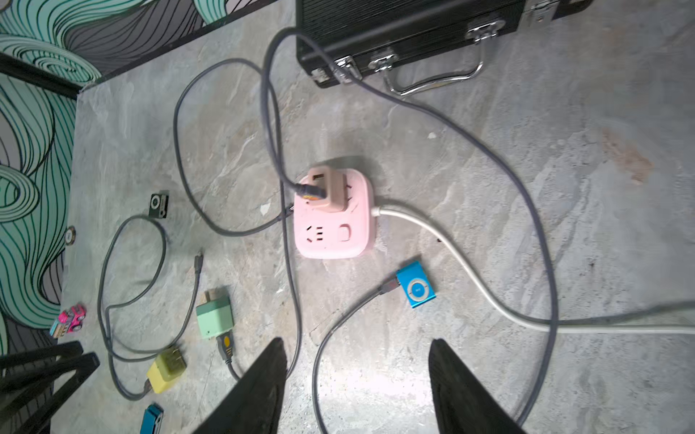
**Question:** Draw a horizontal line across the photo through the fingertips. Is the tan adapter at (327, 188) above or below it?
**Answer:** above

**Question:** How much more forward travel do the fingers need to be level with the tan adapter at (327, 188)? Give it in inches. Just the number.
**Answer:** 6.5

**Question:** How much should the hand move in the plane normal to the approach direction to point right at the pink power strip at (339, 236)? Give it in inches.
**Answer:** 0.7 to the left, 2.3 down

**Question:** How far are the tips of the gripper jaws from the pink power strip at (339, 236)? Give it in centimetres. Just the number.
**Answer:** 18.9

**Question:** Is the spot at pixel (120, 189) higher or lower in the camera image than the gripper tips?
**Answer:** higher

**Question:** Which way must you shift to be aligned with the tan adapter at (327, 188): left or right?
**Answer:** left

